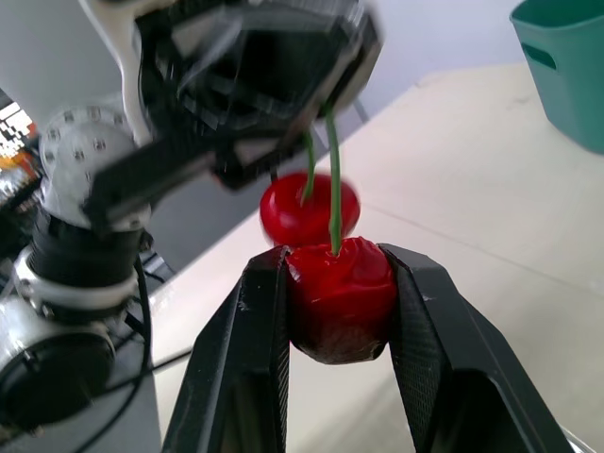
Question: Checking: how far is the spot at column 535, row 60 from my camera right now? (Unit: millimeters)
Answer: 401 mm

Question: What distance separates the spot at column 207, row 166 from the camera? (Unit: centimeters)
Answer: 11.6 cm

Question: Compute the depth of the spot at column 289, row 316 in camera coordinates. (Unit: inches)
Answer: 3.1 in

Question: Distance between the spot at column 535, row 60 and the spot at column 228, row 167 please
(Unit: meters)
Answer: 0.434 m

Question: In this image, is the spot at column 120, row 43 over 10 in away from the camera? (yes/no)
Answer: No

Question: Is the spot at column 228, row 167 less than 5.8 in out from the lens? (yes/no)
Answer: Yes

